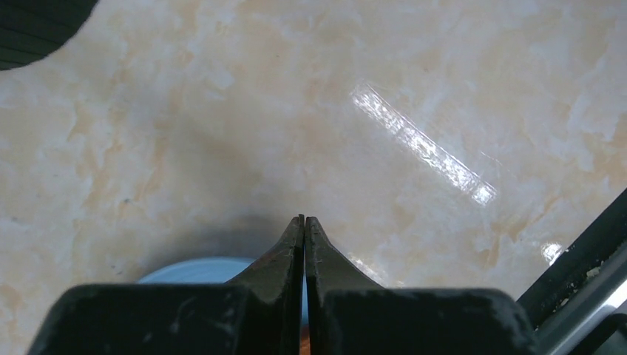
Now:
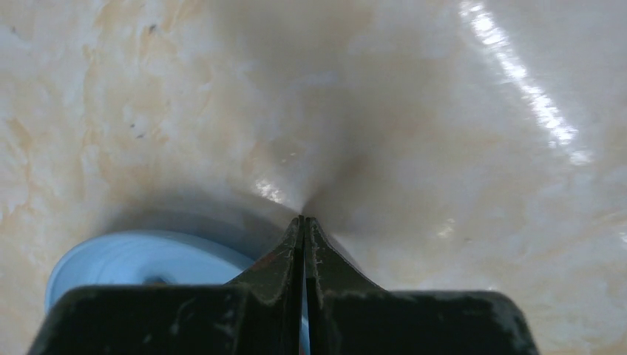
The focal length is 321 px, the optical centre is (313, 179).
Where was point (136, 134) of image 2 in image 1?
[116, 272]
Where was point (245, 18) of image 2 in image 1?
[188, 186]
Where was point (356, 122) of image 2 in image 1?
[266, 232]
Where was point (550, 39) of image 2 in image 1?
[350, 172]
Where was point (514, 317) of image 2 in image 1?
on the gripper
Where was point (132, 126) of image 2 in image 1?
[113, 267]
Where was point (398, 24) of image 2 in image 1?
[275, 177]
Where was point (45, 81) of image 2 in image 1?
[38, 250]
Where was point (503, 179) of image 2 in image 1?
[355, 246]
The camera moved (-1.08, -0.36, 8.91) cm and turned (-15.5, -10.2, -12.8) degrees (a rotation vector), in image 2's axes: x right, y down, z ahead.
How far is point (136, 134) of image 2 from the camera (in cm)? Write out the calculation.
Same point in image 1: (116, 272)
Lens distortion: small
Corrected for the turn = (116, 272) rotated by (15.5, 10.2, 12.8) degrees = (186, 145)
Parallax in x = 186 − 136 = 50 px
Pixels from centre = 186 − 313 = -127 px
Depth = (focal length × move right − pixels from centre × move ahead) ÷ parallax = (321 × (-1.08) − (-127) × 8.91) ÷ 50 = (-346.68 − (-1131.57)) ÷ 50 = 784.89 ÷ 50 = 15.7 cm
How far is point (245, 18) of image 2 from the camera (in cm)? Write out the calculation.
Same point in image 1: (188, 186)
Lens distortion: small
Corrected for the turn = (188, 186) rotated by (15.5, 10.2, 12.8) degrees = (258, 78)
Parallax in y = 78 − 18 = 60 px
Pixels from centre = 78 − 179 = -101 px
Depth = (focal length × move down − pixels from centre × move ahead) ÷ parallax = (321 × (-0.36) − (-101) × 8.91) ÷ 60 = (-115.56 − (-899.91)) ÷ 60 = 784.35 ÷ 60 = 13.1 cm
